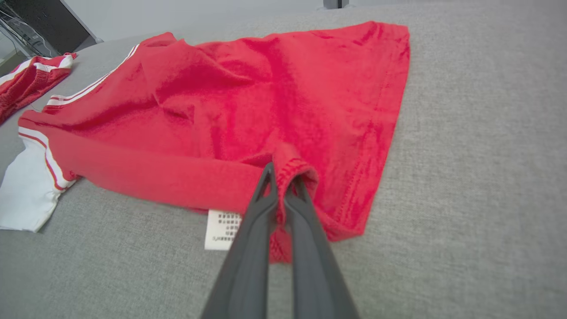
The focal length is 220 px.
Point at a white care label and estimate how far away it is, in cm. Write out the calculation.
Pixel: (223, 228)
Edges: (220, 250), (225, 212)
Size in pixels = √((225 - 220)² + (250 - 212)²) = 38 px
Real size ≈ 2.5 cm
Distance = focal length · real size / size in pixels = 220 · 2.5 / 38 = 14.5 cm
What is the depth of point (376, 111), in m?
0.163
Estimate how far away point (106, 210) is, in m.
0.181
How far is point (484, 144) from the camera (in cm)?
13.6
